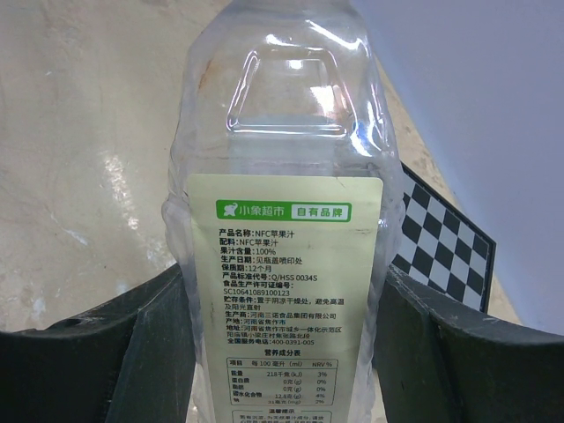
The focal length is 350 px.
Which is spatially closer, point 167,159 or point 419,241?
point 167,159

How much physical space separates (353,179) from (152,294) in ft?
0.208

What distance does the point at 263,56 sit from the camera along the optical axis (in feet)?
0.322

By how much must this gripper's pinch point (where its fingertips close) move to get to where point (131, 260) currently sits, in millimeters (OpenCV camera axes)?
(-159, 26, 202)

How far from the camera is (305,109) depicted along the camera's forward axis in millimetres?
96

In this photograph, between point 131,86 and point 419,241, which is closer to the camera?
point 131,86

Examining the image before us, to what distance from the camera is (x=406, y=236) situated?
0.512 metres

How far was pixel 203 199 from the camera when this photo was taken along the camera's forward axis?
92 millimetres

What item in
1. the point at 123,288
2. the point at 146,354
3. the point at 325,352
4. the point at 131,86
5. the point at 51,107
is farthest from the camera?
the point at 131,86

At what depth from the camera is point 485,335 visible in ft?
0.205

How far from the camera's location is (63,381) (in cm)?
5.5

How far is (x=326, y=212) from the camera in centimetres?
9.4

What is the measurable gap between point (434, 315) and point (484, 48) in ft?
2.084

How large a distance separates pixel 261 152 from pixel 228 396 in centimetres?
8.6

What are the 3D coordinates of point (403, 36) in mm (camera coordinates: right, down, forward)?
(220, -348, 663)

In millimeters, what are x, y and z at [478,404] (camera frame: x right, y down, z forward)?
(33, 33, 60)

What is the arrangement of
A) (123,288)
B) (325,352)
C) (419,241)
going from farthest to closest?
(419,241)
(123,288)
(325,352)

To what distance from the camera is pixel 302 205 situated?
9.3cm

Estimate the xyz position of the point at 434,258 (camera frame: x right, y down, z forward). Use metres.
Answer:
(0.219, 0.063, 0.521)

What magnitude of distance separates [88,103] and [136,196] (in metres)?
0.123

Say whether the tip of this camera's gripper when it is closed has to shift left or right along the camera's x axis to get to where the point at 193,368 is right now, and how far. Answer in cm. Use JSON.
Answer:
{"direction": "left", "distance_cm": 3.2}

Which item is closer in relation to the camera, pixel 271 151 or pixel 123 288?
pixel 271 151

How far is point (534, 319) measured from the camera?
60.7 centimetres

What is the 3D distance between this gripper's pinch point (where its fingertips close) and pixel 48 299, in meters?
0.273

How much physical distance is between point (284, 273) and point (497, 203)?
630 millimetres

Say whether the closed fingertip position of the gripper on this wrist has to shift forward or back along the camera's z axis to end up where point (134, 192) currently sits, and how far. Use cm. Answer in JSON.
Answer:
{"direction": "forward", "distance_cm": 22.7}
